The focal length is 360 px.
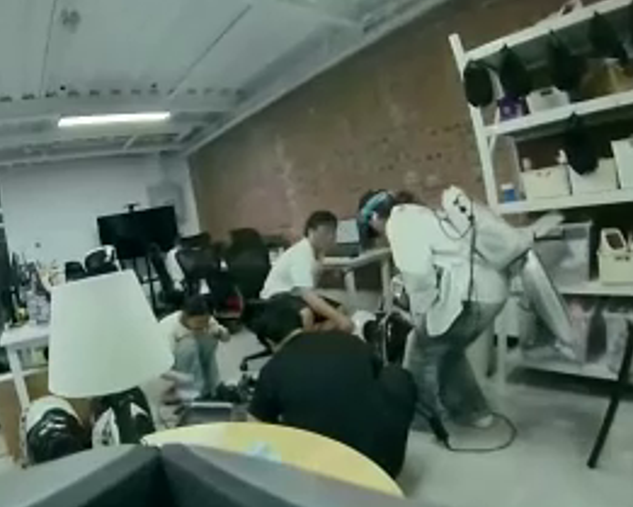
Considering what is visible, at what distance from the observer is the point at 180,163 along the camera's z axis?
17.372ft

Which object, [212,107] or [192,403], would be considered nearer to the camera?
[192,403]

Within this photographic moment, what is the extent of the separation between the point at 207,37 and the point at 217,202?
2584 mm

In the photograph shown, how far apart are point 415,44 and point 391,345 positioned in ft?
7.721

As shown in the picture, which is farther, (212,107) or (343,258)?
(212,107)

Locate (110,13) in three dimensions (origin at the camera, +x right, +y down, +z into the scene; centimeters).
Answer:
(-138.3, -187.8, 218.5)

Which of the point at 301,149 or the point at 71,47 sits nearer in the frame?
the point at 71,47

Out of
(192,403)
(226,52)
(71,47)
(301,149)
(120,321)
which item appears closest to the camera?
(120,321)

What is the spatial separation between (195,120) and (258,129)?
0.973 m

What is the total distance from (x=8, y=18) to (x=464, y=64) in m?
2.998

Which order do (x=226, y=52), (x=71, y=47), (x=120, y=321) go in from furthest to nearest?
(x=226, y=52)
(x=71, y=47)
(x=120, y=321)

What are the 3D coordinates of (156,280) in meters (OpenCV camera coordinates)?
(-2.309, 0.399, 5.043)

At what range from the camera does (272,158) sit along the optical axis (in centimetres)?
447.4

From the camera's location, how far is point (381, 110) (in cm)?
335.7

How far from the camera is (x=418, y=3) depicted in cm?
279.8

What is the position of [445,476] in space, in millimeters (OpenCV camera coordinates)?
(636, 962, 1588)

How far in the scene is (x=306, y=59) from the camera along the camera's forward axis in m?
3.763

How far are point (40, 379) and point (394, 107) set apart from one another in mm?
3423

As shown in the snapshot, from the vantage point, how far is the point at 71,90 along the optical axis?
10.116ft

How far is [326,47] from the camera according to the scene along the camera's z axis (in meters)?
3.546

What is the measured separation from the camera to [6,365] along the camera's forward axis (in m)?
1.958

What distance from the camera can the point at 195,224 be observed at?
527.7 cm

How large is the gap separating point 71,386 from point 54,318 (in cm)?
12.0
